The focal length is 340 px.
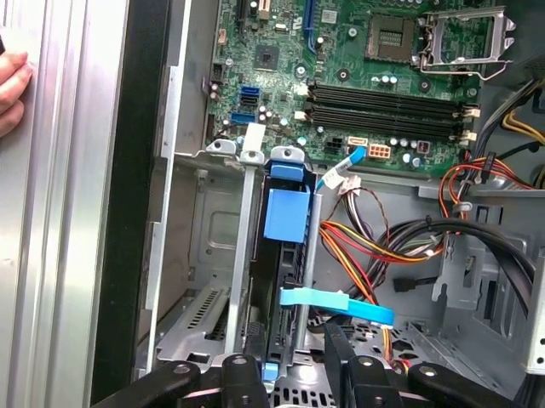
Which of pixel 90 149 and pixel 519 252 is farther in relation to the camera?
pixel 90 149

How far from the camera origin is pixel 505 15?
0.287m

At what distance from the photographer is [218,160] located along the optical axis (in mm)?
199

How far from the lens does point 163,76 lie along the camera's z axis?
0.523ft

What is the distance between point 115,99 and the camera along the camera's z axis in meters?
0.331

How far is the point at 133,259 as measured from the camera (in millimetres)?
161

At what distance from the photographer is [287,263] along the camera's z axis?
0.183 m

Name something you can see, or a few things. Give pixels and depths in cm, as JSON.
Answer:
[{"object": "disk", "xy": [285, 213], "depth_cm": 17.5}]

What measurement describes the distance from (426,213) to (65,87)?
1.241ft

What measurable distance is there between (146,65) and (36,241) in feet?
0.914

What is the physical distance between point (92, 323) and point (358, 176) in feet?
1.011

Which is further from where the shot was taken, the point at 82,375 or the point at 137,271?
the point at 82,375

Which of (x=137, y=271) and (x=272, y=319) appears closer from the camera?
(x=137, y=271)

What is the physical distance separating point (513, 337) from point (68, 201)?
0.400m

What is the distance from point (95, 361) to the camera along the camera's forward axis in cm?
16.3

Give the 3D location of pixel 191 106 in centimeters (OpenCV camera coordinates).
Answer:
(-6.6, -8.2, 27.1)

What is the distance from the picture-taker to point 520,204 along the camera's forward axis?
0.237 m

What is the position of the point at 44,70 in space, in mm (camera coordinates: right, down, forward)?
(-228, -139, 332)
